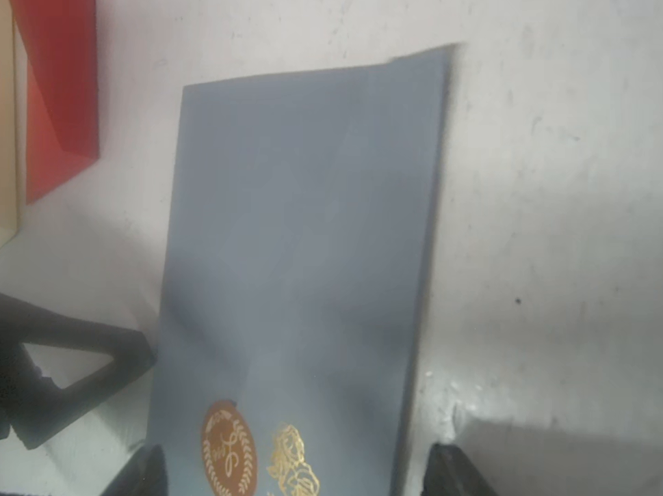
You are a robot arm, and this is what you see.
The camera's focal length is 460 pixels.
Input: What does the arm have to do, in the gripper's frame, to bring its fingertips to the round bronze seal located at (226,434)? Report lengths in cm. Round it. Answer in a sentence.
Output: In the gripper's own frame, the offset from the fingertips to the round bronze seal located at (226,434) is 1 centimeter to the left, 4 centimeters down and 4 centimeters forward.
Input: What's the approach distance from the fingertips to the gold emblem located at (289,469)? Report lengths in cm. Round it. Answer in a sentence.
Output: In the gripper's forward direction, the gap from the tips to the gold emblem located at (289,469) measures 2 centimeters.
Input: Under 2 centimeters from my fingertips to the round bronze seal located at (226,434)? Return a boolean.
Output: false
